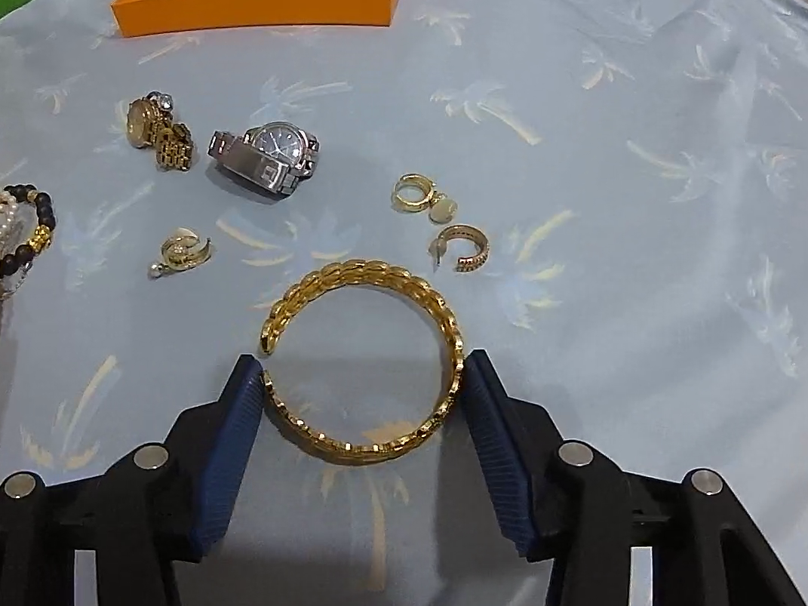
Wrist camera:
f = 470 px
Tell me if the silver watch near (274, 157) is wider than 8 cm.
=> No
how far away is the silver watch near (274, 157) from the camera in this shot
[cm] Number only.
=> 17
